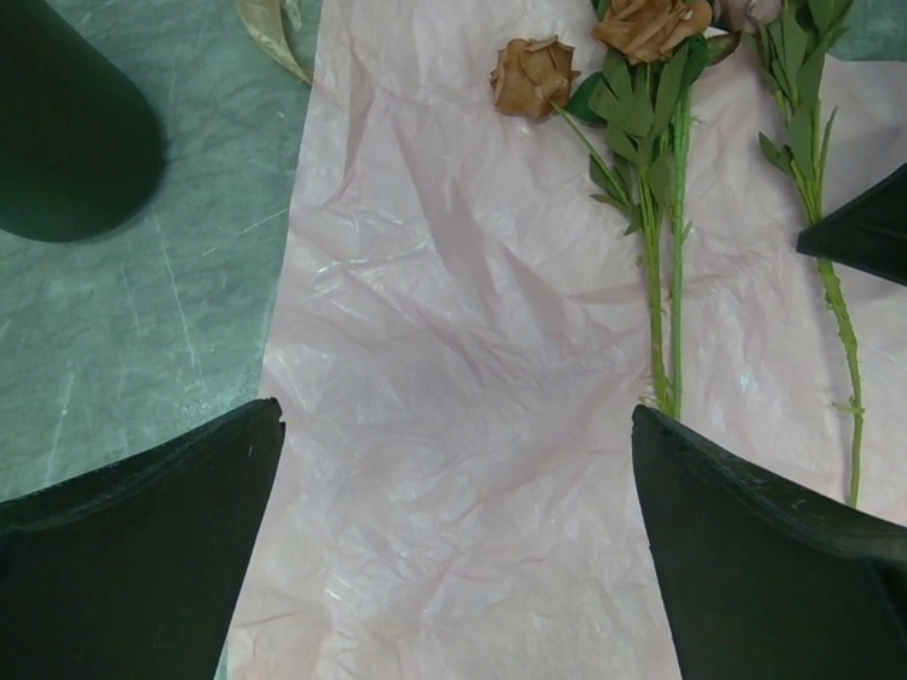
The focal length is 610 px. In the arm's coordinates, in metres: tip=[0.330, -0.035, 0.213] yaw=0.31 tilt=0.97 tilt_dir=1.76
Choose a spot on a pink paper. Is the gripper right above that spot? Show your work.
Pink paper: pixel (452, 560)
Where the gripper would land: (406, 399)
Error right in the picture ~ 0.029 m
Error up in the picture ~ -0.091 m
Picture right, in the arm's axes = (cos(yaw), sin(yaw)) = (cos(0.31), sin(0.31)) = (0.952, 0.305)
Picture up, in the arm's axes = (-sin(yaw), cos(yaw)) = (-0.305, 0.952)
Move = error right * picture right + error up * picture up = 0.029 * (0.952, 0.305) + (-0.091) * (-0.305, 0.952) = (0.055, -0.078) m
Target = tip + move = (0.330, -0.035) + (0.055, -0.078) = (0.385, -0.113) m
Length of the move = sqrt(0.055**2 + (-0.078)**2) = 0.095 m
Lined up (within 0.02 m)? 0.095 >= 0.02, so no
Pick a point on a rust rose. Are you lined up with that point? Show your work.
Rust rose: pixel (532, 77)
Where the gripper would land: (406, 399)
Error right in the picture ~ 0.061 m
Error up in the picture ~ 0.174 m
Picture right, in the arm's axes = (cos(yaw), sin(yaw)) = (cos(0.31), sin(0.31)) = (0.952, 0.305)
Picture up, in the arm's axes = (-sin(yaw), cos(yaw)) = (-0.305, 0.952)
Move = error right * picture right + error up * picture up = 0.061 * (0.952, 0.305) + 0.174 * (-0.305, 0.952) = (0.005, 0.184) m
Target = tip + move = (0.330, -0.035) + (0.005, 0.184) = (0.335, 0.149) m
Length of the move = sqrt(0.005**2 + 0.184**2) = 0.184 m
Lined up (within 0.02 m)? 0.184 >= 0.02, so no
